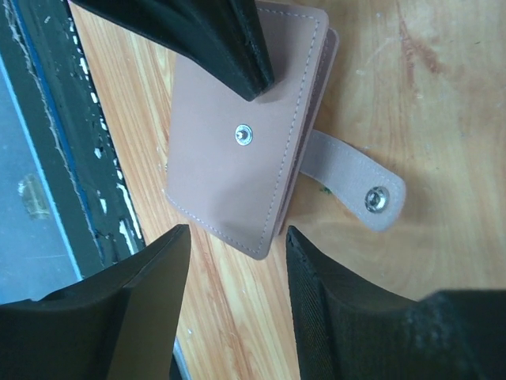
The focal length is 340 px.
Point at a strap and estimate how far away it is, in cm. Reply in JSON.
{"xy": [368, 189], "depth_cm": 12.8}
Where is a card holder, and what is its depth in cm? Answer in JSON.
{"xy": [243, 144], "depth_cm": 14.8}
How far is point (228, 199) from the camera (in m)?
0.158
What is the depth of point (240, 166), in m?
0.151
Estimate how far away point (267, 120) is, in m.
0.139
